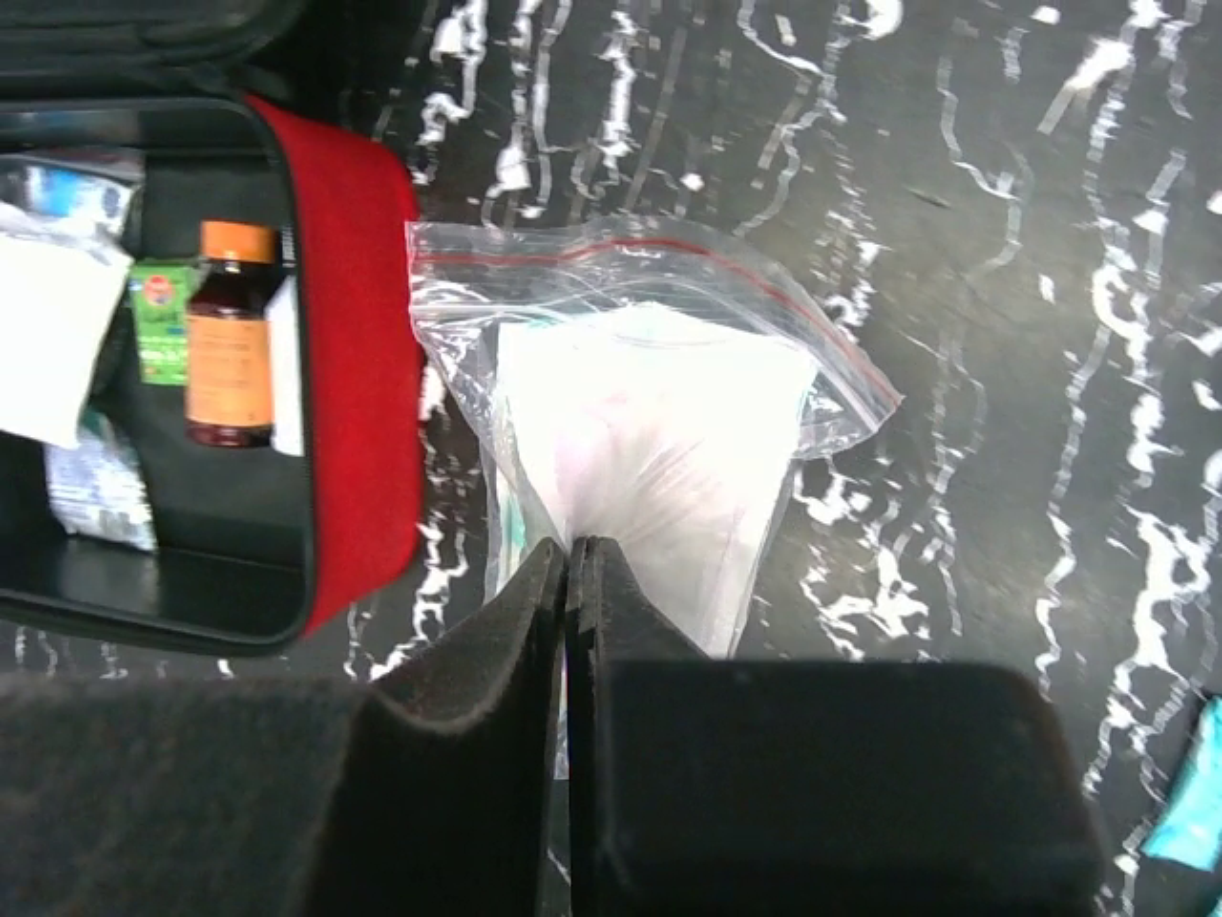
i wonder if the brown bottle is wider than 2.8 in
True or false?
false
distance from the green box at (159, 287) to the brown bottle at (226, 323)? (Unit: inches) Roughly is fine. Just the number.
2
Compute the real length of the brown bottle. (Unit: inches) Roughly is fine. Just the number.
4
